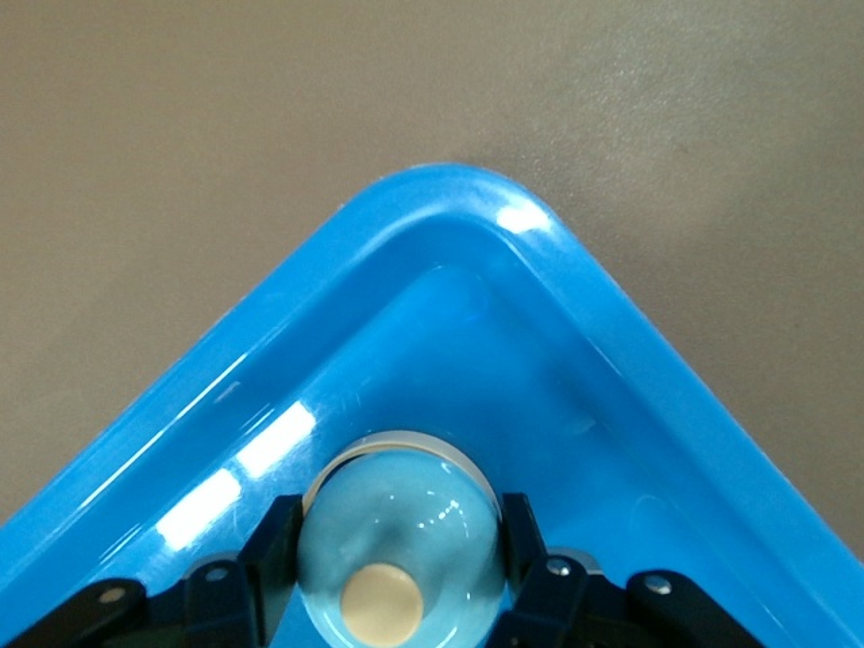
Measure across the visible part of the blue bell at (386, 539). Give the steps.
True size ≈ 5.4 cm
Endpoints: (299, 539), (501, 539)
Size in pixels = 501 - 299 = 202 px
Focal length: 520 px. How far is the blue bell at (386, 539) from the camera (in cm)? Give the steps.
Depth = focal length * true size / size in pixels = 520 * 5.4 / 202 = 13.9 cm
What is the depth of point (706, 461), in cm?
13.1
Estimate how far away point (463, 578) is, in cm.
13.0
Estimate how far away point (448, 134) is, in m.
0.162
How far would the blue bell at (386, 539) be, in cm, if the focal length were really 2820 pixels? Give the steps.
Depth = focal length * true size / size in pixels = 2820 * 5.4 / 202 = 75.4 cm
